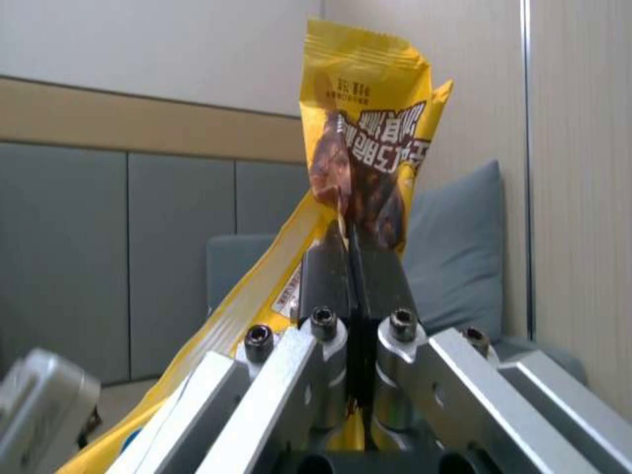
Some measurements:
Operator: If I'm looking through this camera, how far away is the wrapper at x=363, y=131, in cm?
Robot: Roughly 15.0 cm.
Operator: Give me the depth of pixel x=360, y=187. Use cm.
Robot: The depth is 14.4 cm.
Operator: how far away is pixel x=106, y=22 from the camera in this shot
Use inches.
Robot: I'd estimate 55.2 in.
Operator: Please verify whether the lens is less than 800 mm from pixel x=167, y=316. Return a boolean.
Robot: false
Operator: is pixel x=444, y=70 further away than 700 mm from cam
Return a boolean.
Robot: true
